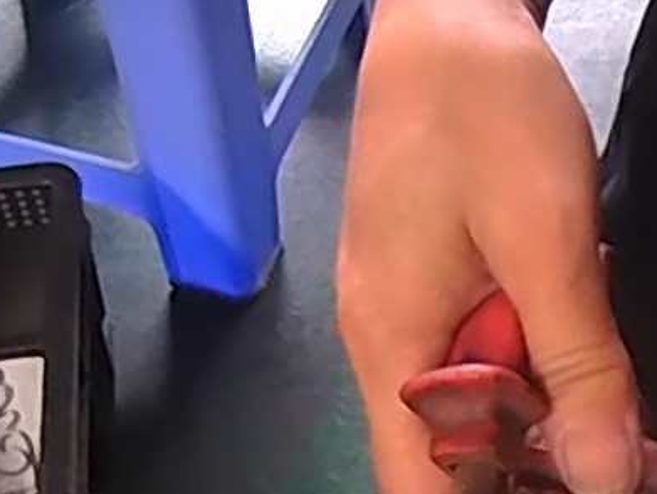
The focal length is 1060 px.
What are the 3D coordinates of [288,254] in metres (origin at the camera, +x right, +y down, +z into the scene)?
(-0.022, 0.004, 0.574)

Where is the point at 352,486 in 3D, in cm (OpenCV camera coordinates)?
(1.0, 10.8, 49.2)

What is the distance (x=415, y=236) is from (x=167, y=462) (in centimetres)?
32.6

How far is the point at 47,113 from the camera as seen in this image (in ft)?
2.175

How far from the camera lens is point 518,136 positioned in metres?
0.212

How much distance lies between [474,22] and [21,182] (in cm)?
28.4

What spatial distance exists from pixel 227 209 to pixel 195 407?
9.9cm

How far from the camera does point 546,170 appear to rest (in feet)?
0.690

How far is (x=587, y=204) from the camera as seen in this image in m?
0.210

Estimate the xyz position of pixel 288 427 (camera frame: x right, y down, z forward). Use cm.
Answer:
(-2.0, 8.6, 51.9)

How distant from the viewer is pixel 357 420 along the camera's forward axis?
51.4cm

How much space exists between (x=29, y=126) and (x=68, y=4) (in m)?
0.135

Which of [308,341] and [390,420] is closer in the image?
[390,420]

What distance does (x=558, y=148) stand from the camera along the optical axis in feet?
0.693

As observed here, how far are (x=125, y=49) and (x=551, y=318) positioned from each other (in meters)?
0.330

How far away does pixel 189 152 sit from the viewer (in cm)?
50.6

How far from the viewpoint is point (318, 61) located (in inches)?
23.00

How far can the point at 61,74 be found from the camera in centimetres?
69.5

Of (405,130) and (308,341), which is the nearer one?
(405,130)

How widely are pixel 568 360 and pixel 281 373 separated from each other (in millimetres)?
340

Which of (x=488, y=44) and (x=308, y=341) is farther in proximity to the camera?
(x=308, y=341)
